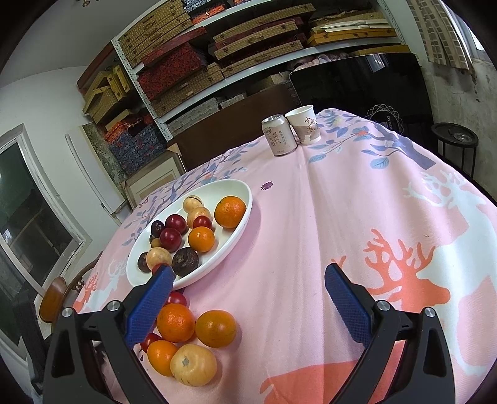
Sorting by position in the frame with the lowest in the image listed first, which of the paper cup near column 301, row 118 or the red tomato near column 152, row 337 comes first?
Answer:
the red tomato
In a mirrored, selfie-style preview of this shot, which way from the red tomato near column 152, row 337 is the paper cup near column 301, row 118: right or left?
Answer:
left
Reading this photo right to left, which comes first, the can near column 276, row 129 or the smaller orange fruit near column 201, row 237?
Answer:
the can
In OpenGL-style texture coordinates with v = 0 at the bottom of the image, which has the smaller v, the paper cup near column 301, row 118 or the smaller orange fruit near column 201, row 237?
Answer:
the smaller orange fruit
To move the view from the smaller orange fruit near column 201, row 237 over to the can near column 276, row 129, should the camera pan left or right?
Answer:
right
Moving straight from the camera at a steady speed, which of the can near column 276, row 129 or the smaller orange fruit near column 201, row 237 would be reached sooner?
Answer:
the smaller orange fruit
